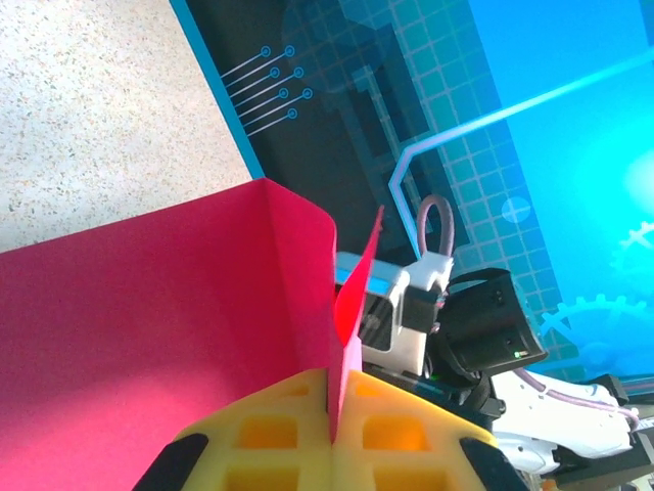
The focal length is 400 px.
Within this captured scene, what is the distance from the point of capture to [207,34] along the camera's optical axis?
2.296 ft

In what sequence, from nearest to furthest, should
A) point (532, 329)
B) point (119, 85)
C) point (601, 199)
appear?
point (532, 329)
point (119, 85)
point (601, 199)

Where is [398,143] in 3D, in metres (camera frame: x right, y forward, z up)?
(0.120, 0.670, 0.171)

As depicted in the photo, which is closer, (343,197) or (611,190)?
(611,190)

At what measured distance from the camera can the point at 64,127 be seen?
0.380 meters

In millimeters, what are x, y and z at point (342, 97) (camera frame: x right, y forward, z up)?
(27, 673, 250)

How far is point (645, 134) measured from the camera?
0.529 m

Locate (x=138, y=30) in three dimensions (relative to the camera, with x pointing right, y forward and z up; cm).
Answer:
(-25.3, 52.8, 28.8)

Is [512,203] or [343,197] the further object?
[343,197]

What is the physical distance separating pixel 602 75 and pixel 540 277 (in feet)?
0.993

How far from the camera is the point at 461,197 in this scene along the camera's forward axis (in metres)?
0.640

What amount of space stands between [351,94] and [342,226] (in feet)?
0.763

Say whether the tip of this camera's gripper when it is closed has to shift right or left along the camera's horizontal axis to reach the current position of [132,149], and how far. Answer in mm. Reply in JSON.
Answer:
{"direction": "left", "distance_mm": 223}

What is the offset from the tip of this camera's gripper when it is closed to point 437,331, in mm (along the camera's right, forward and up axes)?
(75, 180, -25)

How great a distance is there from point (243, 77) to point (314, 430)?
2.412 feet

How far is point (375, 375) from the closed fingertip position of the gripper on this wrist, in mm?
139

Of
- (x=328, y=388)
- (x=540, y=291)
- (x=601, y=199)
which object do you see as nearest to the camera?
(x=328, y=388)

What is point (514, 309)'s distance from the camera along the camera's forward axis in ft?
0.822

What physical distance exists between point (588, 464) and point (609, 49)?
1.652 feet

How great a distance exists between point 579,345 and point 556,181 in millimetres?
283

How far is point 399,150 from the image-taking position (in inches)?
26.50

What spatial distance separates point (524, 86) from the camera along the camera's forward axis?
0.560 meters

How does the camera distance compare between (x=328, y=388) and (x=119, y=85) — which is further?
(x=119, y=85)

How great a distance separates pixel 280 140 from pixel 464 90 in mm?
322

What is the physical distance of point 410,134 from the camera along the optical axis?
0.660 metres

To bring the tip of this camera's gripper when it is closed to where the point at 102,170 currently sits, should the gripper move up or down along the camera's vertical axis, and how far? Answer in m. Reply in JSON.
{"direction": "up", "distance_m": 0.111}

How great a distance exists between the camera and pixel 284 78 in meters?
0.689
